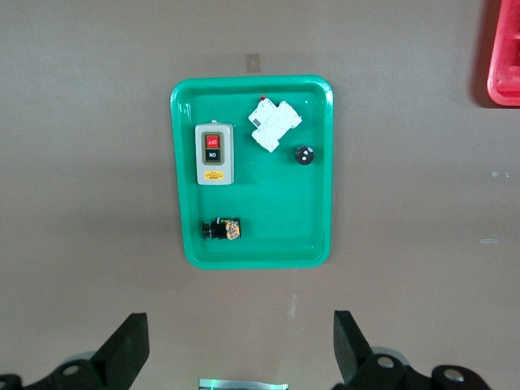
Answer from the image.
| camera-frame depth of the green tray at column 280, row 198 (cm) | 57 |
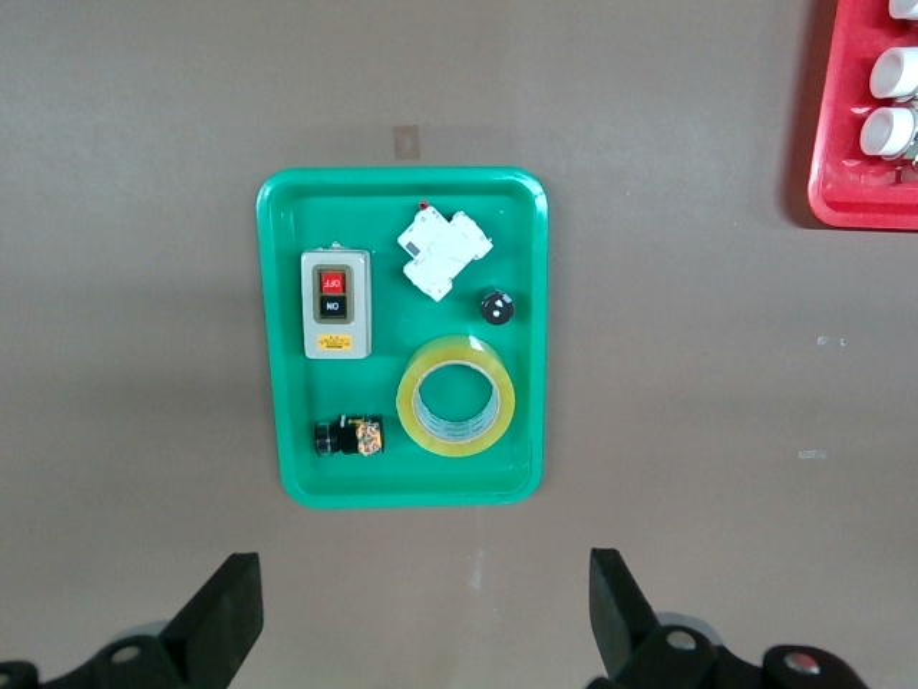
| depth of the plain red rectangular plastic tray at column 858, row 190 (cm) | 53 |
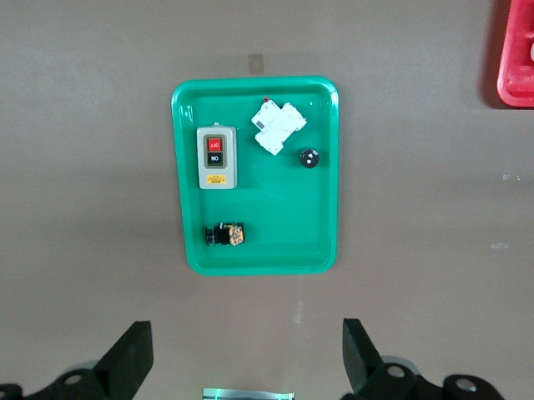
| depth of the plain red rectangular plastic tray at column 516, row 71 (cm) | 51 |
